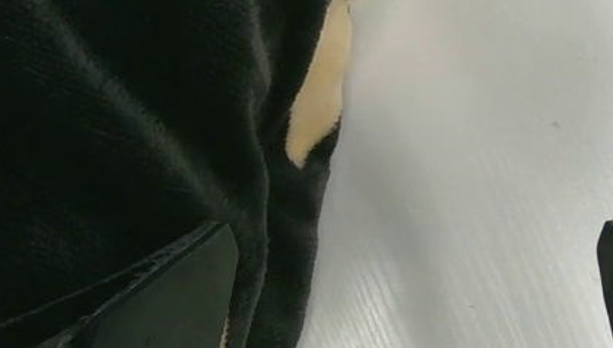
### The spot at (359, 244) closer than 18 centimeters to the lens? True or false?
false

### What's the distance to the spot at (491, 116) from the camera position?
25.2 centimeters

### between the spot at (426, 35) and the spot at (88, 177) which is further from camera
the spot at (426, 35)

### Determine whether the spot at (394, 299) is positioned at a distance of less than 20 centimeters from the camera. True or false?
false

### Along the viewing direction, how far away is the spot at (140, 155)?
15.4 centimeters

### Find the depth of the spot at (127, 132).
15.0 centimeters

